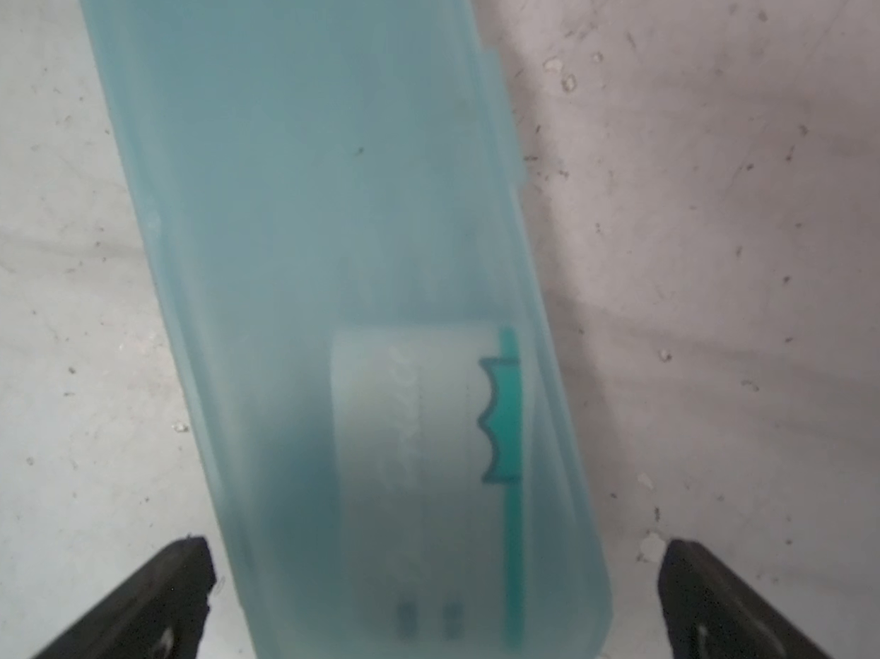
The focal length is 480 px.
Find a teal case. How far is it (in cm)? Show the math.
Position in the image: (300, 77)
Edge pixels: (166, 321), (524, 230)
Size in the image = √((524 − 166)² + (321 − 230)²) = 369 px
Actual size ≈ 8.3 cm
Distance = focal length × actual size / size in the image = 480 × 8.3 / 369 = 10.8 cm
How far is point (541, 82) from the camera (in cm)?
10.6
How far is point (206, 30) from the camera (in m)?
0.10
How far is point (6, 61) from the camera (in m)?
0.11
